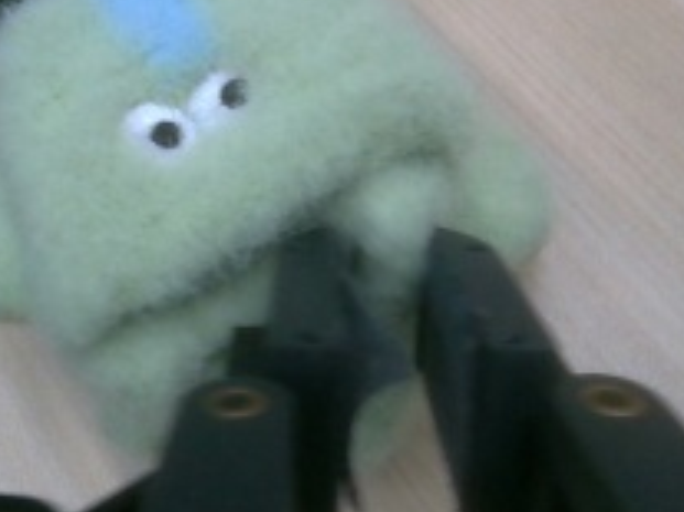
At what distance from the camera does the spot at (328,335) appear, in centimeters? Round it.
7
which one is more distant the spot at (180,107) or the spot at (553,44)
spot at (553,44)
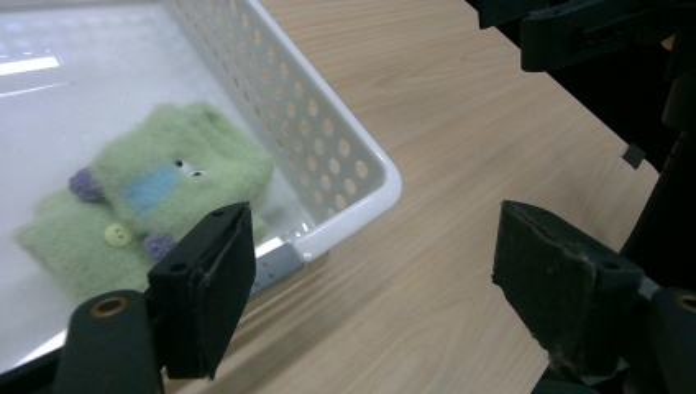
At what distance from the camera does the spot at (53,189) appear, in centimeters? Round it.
19
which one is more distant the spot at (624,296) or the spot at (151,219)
spot at (151,219)
